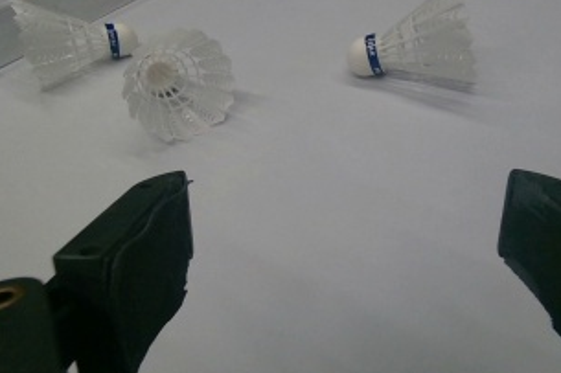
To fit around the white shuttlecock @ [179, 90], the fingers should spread 6.2 cm.
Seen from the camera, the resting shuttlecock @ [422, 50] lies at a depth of 23.7 cm.
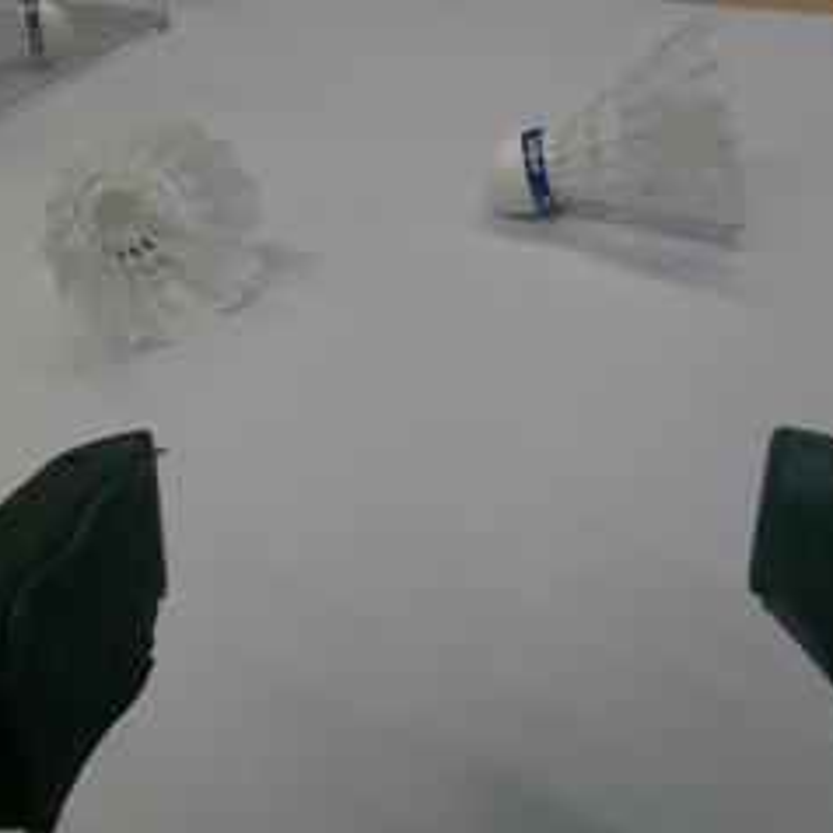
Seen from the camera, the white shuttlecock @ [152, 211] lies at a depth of 21.7 cm.
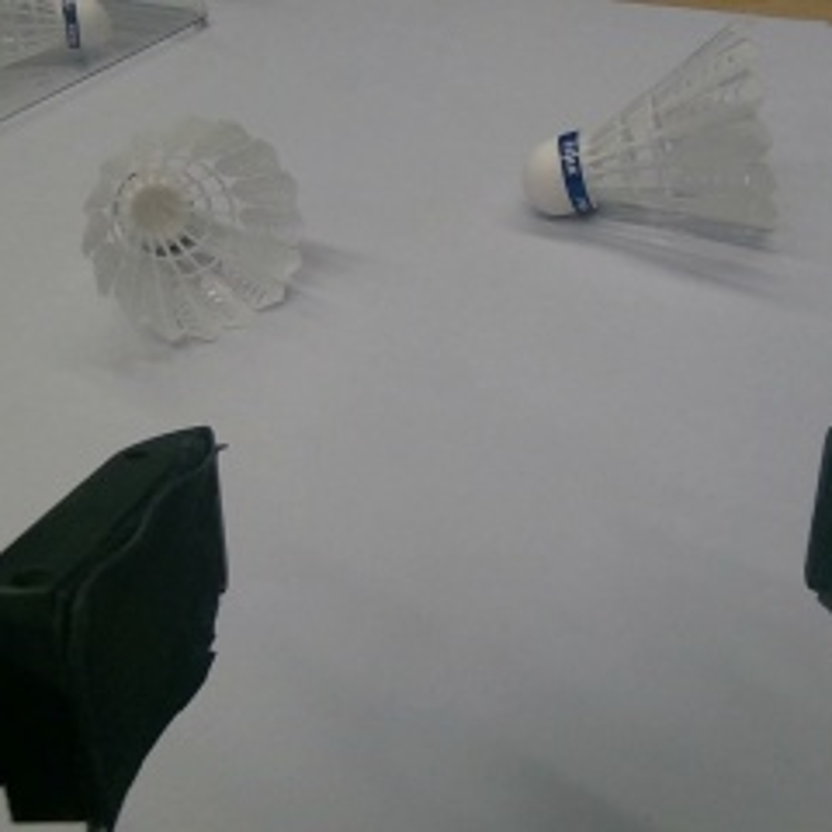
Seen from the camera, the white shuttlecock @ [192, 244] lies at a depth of 22.0 cm.
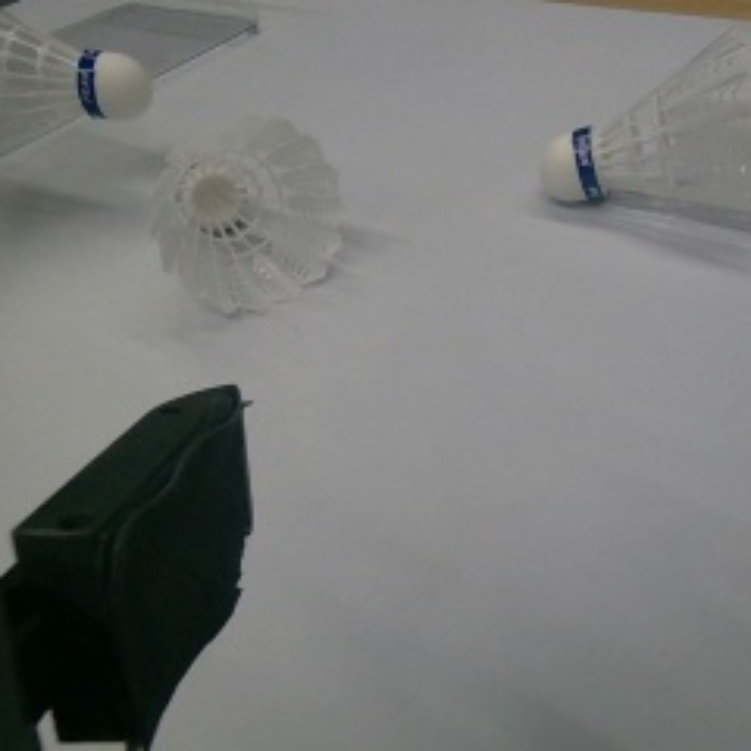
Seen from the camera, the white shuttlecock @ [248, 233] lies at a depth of 22.4 cm.
